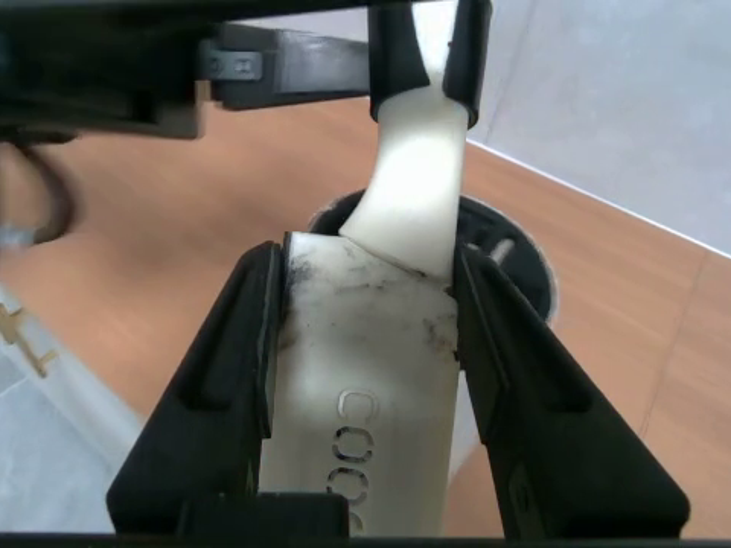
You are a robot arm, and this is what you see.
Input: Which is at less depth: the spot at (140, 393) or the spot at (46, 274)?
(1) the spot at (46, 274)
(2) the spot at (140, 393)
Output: (2)
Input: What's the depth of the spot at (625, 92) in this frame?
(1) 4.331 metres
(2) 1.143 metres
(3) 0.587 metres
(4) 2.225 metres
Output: (3)
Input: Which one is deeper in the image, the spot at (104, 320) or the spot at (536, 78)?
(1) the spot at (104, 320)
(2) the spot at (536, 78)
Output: (2)
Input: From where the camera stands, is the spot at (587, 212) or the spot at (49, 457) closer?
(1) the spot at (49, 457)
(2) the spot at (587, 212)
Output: (2)
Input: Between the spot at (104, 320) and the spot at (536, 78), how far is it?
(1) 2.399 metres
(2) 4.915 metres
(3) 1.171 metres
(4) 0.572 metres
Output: (4)
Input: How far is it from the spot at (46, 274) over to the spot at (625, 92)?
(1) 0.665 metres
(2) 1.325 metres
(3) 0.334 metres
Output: (1)
